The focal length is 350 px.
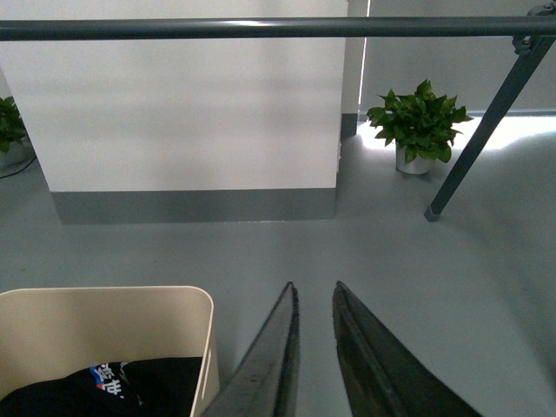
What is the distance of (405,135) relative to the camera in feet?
4.442

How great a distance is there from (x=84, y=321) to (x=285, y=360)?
63.7cm

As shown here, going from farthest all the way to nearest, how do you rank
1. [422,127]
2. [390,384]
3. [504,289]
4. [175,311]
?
[422,127] > [504,289] > [175,311] > [390,384]

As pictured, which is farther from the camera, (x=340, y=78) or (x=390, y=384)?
(x=340, y=78)

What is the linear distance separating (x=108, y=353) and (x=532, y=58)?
0.996 meters

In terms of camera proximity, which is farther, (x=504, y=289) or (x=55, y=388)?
(x=504, y=289)

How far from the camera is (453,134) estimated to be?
4.439ft

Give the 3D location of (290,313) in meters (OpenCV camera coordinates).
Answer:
(0.003, 0.024, 0.082)

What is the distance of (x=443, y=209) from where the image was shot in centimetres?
121.2

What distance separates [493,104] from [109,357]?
971 mm

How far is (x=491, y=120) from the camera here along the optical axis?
0.809 m

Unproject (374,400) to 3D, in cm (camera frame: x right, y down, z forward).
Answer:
(1.9, 3.7, 6.8)

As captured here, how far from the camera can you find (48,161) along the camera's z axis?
3.408 ft

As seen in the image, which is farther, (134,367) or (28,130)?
(28,130)

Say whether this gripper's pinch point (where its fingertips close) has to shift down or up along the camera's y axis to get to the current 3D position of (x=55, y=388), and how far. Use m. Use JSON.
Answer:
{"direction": "down", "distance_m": 0.275}

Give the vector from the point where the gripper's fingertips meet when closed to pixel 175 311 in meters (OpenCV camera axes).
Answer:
(-0.180, 0.143, 0.478)

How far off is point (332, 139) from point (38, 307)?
0.816 meters

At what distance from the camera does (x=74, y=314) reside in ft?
1.896

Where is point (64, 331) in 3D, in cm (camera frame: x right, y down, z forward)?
(-37.3, 20.7, 59.8)

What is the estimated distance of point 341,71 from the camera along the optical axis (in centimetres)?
92.5

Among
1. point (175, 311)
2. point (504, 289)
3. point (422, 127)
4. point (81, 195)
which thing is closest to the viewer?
point (175, 311)

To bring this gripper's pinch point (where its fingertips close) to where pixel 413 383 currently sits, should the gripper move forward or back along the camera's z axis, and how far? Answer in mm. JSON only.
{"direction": "back", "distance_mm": 38}

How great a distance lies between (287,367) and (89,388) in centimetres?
67.9

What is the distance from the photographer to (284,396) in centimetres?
6.2

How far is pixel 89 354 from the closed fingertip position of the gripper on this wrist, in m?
0.683

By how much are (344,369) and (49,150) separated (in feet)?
3.896

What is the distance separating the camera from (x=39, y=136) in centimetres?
99.7
